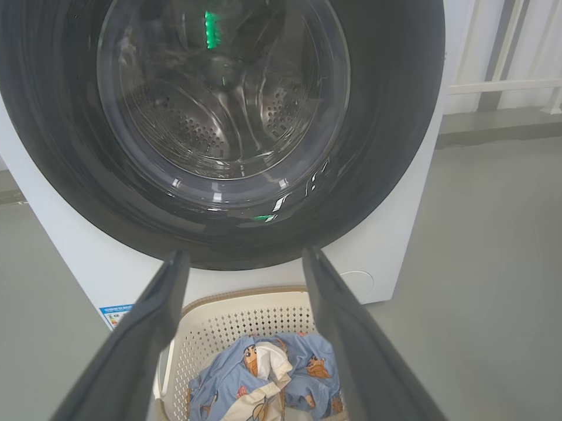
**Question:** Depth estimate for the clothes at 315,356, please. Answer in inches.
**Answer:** 19.1 inches

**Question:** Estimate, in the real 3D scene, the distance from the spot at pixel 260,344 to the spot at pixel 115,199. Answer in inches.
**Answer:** 12.6 inches

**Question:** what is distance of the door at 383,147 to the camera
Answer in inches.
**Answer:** 14.7 inches

